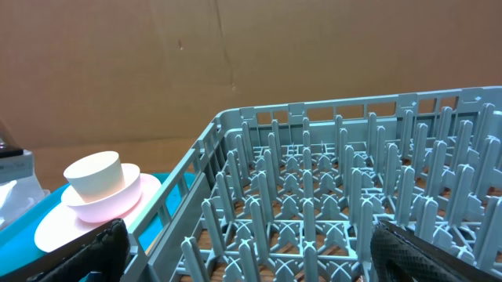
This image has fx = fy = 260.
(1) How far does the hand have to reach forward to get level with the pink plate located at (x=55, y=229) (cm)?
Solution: 21.1 cm
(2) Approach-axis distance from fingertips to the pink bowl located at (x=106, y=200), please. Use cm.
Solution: 22.4 cm
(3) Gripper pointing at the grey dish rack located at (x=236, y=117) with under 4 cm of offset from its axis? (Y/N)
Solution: N
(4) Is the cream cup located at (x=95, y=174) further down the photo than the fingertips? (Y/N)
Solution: N
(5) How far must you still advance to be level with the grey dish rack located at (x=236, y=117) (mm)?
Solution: 390 mm
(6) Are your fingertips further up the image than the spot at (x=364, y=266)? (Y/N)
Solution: Y
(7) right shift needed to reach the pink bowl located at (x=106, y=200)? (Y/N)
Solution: N
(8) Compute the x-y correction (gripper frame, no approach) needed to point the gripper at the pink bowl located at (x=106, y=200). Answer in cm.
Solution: left by 20.8 cm; down by 16.2 cm
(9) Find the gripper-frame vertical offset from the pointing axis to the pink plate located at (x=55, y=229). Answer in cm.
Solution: down by 20.6 cm
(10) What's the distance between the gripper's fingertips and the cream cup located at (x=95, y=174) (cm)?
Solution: 34.3 cm
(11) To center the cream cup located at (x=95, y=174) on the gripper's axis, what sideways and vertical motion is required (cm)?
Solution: left by 22.0 cm; down by 12.2 cm
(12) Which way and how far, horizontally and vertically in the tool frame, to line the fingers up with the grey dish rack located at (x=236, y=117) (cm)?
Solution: left by 2.7 cm; down by 9.3 cm
